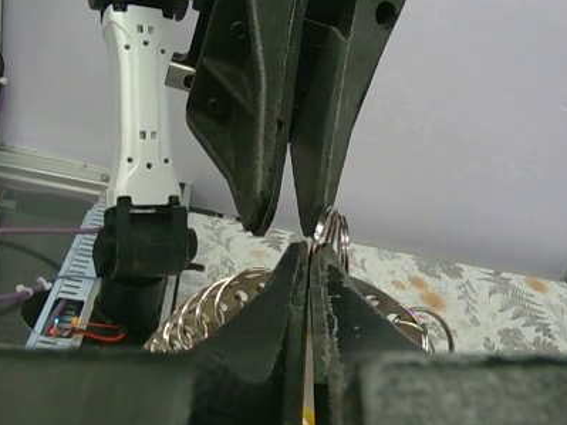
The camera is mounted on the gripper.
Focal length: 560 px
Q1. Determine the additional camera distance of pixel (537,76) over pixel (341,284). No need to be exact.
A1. 70 centimeters

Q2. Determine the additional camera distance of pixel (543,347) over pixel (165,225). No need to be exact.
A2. 24 centimeters

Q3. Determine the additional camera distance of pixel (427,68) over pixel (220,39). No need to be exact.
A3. 59 centimeters

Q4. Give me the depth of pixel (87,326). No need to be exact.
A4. 58 centimeters

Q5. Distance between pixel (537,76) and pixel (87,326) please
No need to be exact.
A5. 70 centimeters

